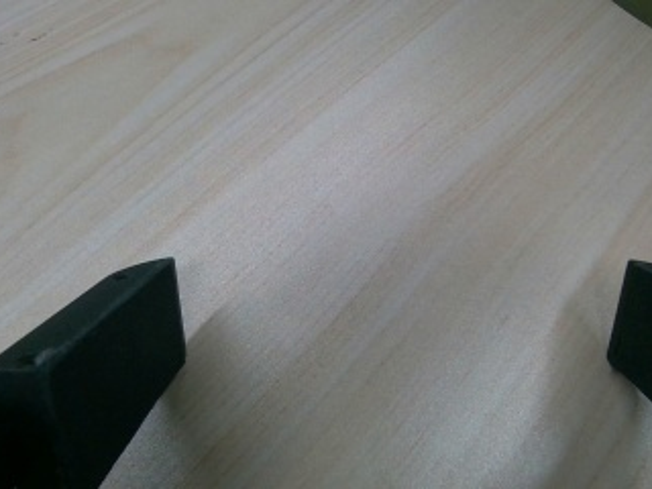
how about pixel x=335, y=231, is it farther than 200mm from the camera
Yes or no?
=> no
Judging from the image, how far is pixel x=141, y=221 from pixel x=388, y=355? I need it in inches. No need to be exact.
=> around 3in
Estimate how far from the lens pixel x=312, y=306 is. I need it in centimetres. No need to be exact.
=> around 10cm
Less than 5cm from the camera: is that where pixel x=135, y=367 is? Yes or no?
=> no
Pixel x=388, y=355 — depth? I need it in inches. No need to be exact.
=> around 4in
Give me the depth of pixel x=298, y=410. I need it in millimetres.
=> around 94mm
